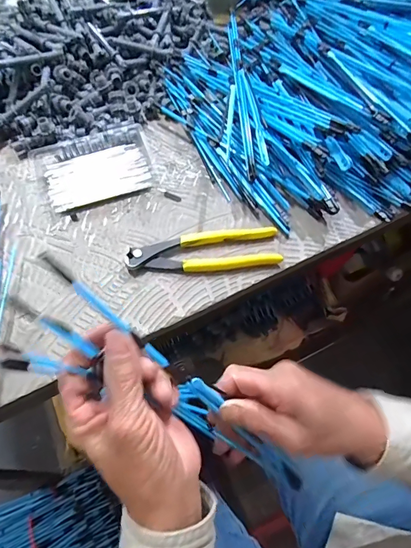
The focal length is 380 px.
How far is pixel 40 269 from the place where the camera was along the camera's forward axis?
1.363 feet

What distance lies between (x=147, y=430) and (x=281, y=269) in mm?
237

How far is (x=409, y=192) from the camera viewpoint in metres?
0.43

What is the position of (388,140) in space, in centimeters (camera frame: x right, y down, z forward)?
(20.4, -14.8, 41.7)

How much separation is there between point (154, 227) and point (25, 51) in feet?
1.03

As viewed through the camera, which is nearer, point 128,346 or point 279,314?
point 128,346

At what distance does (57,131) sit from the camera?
495 mm

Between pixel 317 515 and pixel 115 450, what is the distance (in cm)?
36.5

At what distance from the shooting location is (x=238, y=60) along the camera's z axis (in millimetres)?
471

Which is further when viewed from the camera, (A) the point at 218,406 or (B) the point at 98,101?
(B) the point at 98,101

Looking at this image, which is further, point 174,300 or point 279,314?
point 279,314

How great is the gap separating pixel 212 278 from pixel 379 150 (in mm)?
236

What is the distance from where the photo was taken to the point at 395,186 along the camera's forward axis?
428 millimetres

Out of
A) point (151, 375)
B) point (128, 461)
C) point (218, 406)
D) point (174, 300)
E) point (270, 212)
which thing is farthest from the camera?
point (270, 212)

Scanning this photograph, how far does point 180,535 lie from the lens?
0.22m

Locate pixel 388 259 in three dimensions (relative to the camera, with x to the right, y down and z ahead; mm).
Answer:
(508, -40, 1044)

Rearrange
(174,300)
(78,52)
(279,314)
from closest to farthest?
1. (174,300)
2. (78,52)
3. (279,314)

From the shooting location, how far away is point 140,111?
527 millimetres

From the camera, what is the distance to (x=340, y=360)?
3.434 ft

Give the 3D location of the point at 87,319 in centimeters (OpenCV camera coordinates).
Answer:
(-12.1, 4.6, 38.5)

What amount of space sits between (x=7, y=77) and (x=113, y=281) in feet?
1.13

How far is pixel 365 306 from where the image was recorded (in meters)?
0.98

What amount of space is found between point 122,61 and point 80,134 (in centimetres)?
13.5
